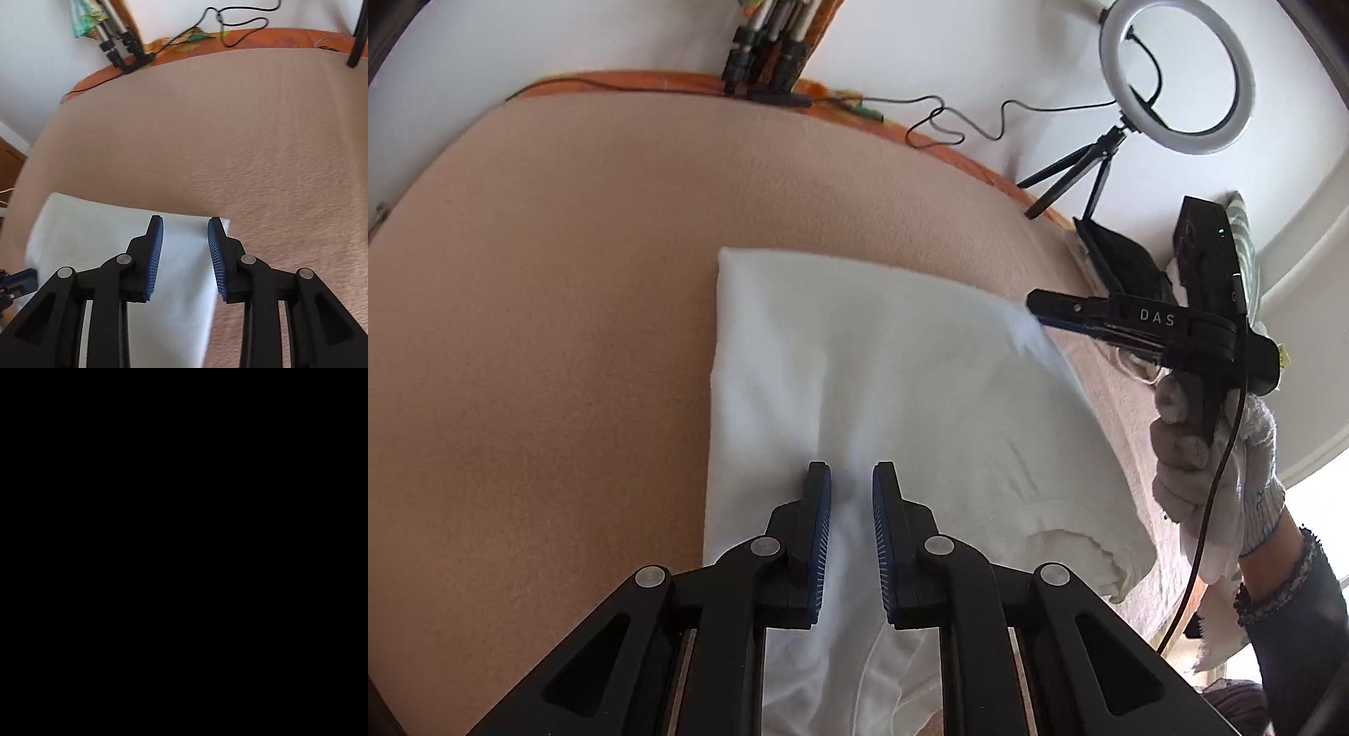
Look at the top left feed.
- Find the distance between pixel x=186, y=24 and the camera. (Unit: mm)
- Approximately 270 millimetres.
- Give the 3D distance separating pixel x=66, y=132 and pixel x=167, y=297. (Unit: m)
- ~0.347 metres
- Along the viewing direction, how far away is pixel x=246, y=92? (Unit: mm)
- That's 178 millimetres.
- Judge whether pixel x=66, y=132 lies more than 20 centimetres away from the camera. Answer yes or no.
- Yes
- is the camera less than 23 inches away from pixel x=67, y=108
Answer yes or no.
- Yes
